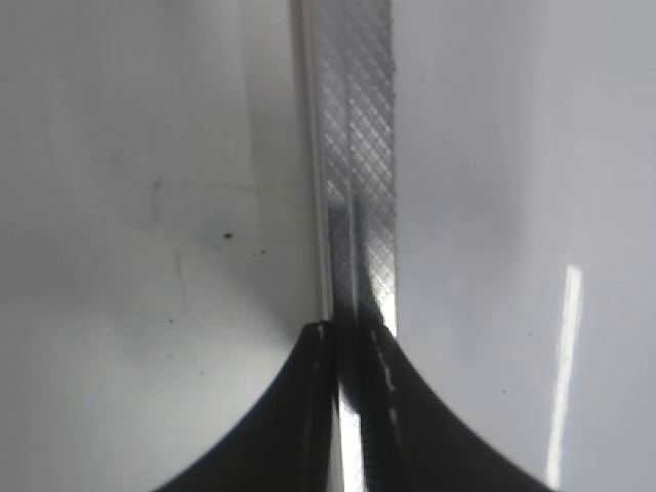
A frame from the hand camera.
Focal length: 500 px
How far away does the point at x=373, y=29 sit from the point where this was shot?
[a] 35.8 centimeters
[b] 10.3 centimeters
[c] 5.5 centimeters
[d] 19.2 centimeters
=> [b] 10.3 centimeters
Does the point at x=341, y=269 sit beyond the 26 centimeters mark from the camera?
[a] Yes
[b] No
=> [b] No
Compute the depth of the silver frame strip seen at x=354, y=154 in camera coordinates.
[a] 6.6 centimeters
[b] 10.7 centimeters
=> [b] 10.7 centimeters
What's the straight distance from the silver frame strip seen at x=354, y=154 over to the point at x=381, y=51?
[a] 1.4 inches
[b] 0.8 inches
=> [b] 0.8 inches
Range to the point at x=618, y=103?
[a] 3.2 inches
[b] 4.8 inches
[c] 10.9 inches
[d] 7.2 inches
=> [b] 4.8 inches
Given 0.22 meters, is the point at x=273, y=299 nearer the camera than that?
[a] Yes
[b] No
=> [a] Yes
